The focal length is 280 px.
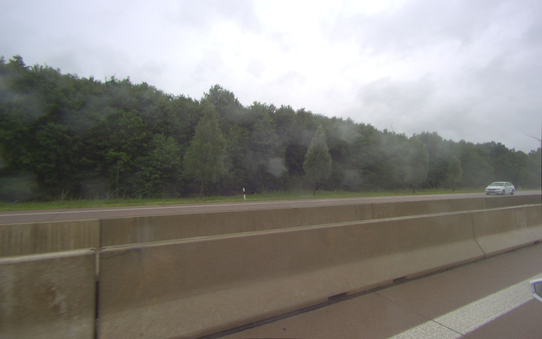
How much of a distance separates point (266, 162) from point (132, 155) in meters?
20.0

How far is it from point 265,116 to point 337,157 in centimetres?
1764

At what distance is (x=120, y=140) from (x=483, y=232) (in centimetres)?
4267

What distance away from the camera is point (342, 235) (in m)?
3.60

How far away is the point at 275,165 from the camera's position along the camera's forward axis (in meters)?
47.2

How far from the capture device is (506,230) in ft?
19.3

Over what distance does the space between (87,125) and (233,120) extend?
2556cm

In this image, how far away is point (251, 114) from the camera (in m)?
52.0

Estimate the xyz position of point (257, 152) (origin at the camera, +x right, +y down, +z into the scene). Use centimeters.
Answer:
(-280, -317, 4850)

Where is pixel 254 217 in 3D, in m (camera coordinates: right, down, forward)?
(-0.37, 0.88, 5.55)

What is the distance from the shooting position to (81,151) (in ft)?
118

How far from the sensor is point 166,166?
38.0 metres

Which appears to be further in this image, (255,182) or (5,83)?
(255,182)

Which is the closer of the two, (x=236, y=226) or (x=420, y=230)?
(x=420, y=230)

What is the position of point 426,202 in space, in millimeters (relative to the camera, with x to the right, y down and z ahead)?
(4632, 893, 8393)

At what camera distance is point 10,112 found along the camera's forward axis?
29258 millimetres

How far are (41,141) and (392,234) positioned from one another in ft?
131

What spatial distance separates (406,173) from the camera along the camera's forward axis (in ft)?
174

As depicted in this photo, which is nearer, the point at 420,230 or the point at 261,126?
the point at 420,230

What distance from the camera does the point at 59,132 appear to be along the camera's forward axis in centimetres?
3304

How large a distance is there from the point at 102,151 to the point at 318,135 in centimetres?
2890

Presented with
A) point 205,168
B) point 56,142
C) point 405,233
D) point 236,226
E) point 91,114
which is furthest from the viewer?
point 91,114

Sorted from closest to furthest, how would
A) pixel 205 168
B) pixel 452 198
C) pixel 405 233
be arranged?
pixel 405 233, pixel 452 198, pixel 205 168
